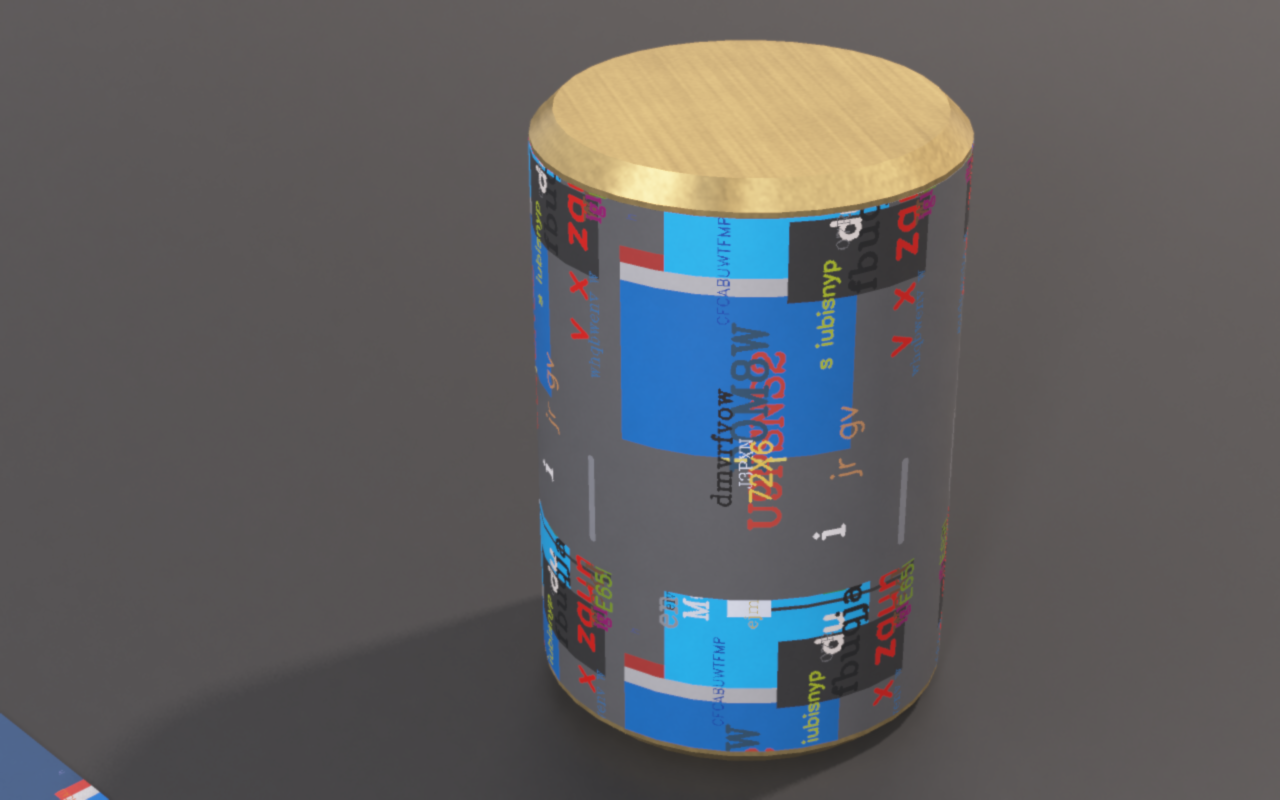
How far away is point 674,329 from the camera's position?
35.0cm

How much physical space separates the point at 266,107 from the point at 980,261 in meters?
0.24

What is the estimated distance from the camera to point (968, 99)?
689 millimetres

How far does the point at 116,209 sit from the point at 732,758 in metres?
0.30

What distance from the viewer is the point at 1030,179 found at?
0.63 meters

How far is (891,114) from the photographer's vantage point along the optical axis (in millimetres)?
364

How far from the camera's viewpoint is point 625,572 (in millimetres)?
375

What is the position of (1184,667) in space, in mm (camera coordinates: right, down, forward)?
(102, 50, 415)

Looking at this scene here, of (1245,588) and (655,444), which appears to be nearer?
(655,444)

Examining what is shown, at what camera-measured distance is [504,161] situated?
645mm

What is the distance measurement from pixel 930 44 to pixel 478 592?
35.8cm

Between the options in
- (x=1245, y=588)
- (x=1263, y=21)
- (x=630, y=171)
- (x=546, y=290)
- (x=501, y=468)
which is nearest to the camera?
(x=630, y=171)

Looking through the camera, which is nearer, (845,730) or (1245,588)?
(845,730)

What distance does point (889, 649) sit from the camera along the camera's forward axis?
38.6 centimetres

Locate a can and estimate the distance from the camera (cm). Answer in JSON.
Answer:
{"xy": [746, 389], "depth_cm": 35.2}

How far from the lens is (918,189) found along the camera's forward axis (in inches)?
13.65

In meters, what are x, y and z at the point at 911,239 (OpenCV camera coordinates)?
(0.043, -0.025, 0.350)

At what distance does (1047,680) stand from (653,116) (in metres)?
0.13
